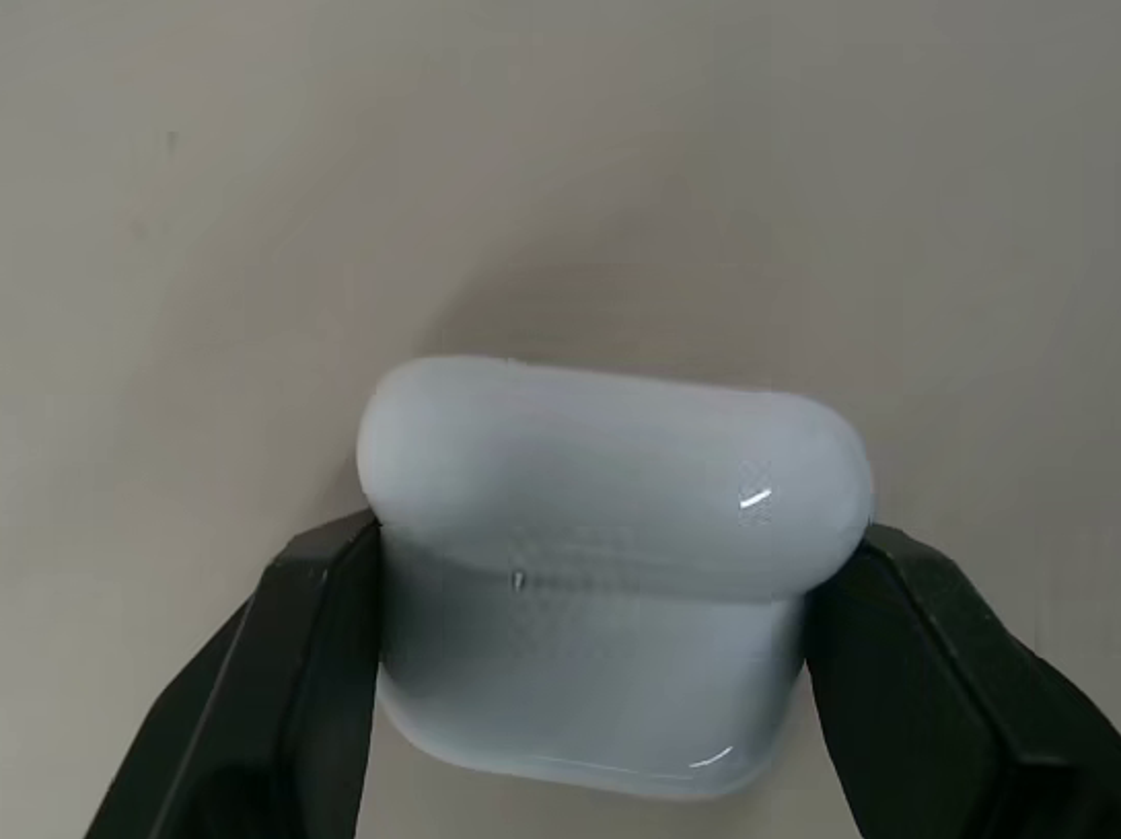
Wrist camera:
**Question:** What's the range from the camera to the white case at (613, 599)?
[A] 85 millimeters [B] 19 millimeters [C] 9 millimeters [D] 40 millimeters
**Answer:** A

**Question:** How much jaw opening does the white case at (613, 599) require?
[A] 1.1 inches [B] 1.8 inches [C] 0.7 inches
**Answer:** B

